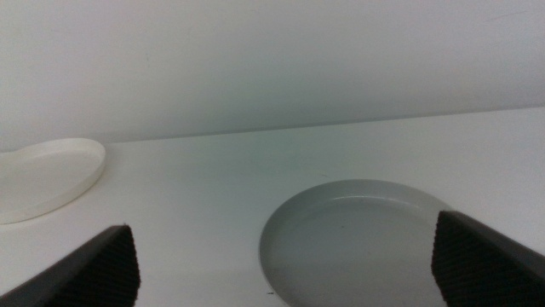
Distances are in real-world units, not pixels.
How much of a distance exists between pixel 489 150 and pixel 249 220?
316 millimetres

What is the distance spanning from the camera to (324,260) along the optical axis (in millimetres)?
346

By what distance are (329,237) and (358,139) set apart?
8.64 inches

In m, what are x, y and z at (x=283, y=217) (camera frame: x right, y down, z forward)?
(0.018, 0.064, 0.403)

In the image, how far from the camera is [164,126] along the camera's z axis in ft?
2.163

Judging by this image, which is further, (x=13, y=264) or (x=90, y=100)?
(x=90, y=100)

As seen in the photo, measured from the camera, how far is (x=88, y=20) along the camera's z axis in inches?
22.60

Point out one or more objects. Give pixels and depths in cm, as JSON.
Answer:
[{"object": "grey bowl", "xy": [358, 234], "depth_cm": 37.2}, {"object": "white bowl", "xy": [43, 174], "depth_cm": 54.1}]

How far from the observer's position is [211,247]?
0.376m

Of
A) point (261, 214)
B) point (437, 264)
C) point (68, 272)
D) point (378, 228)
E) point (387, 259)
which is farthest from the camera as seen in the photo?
point (261, 214)

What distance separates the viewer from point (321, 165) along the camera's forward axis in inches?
19.44

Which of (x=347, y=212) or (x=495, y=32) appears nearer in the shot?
(x=347, y=212)

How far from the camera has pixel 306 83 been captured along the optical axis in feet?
2.026

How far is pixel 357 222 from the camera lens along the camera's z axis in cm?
38.7

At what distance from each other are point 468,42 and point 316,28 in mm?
229

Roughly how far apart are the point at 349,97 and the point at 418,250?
334 mm

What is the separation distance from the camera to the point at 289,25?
57.1 centimetres

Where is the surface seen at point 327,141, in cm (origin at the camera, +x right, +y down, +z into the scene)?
(8.7, -1.9, 55.4)
